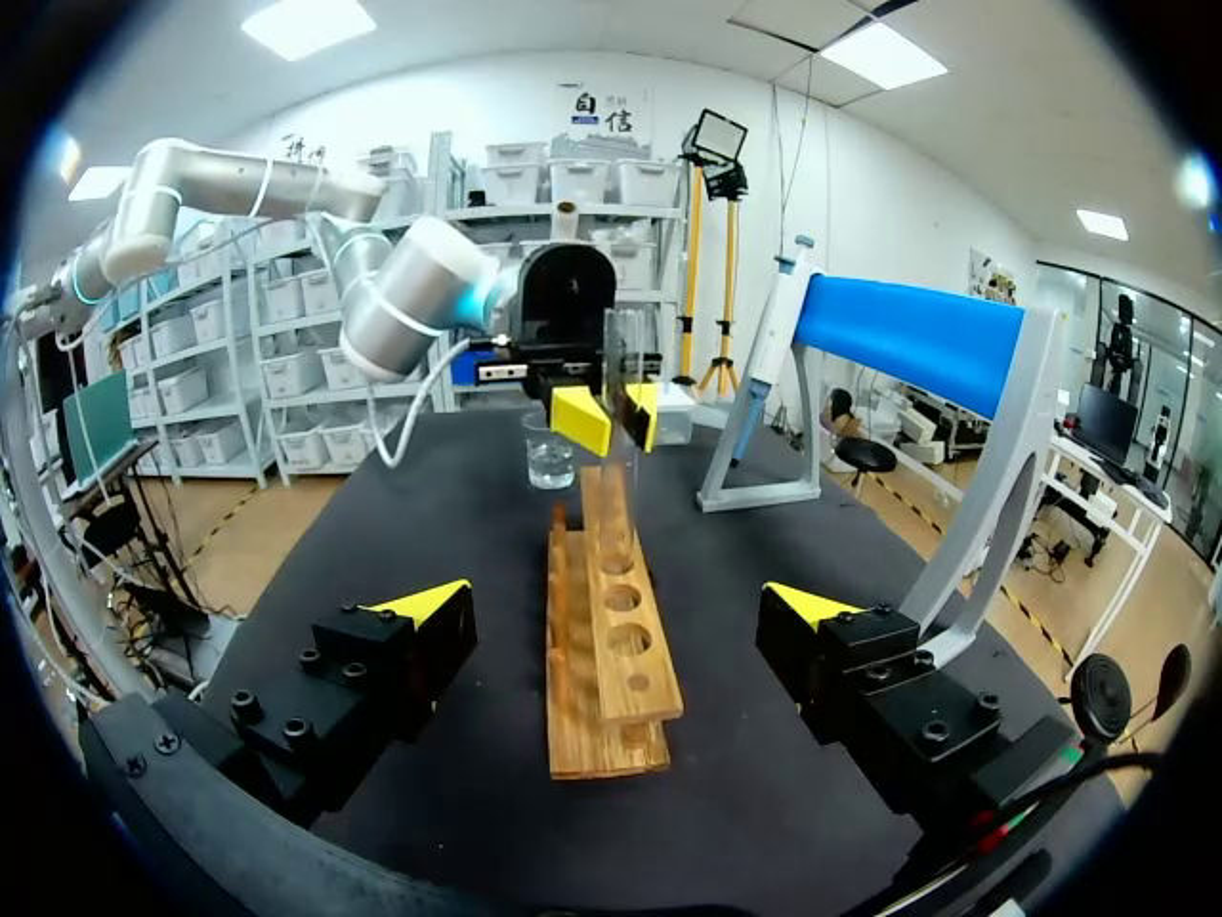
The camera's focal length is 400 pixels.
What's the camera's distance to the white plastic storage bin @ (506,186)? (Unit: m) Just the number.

1.578

